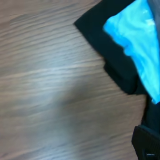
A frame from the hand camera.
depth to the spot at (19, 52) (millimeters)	290
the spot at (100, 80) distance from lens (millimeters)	303
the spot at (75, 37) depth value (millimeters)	297
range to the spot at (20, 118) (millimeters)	293
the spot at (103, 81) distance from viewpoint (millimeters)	304
